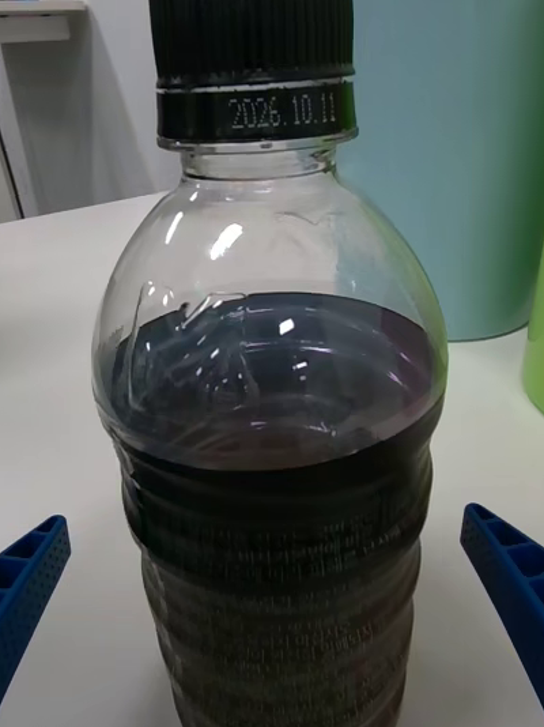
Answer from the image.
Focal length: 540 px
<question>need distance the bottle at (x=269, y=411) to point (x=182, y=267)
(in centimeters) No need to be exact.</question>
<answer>3 centimeters</answer>
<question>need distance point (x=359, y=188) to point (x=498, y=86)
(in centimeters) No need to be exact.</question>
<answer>9 centimeters</answer>
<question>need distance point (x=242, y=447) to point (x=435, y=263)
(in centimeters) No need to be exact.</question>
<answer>28 centimeters</answer>
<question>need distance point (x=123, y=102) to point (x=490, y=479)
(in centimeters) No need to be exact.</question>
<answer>122 centimeters</answer>
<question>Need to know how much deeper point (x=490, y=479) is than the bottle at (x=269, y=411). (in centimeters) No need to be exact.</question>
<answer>16 centimeters</answer>
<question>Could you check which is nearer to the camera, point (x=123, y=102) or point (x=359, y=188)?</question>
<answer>point (x=359, y=188)</answer>
